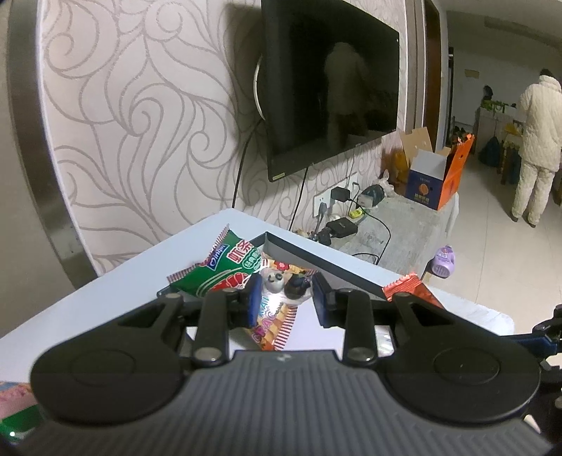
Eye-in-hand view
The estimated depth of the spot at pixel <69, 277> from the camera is 33.5 centimetres.
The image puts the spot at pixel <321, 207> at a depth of 98.8 centimetres.
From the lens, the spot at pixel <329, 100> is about 71.3 centimetres away.
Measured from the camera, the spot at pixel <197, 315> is 8.9 centimetres away.
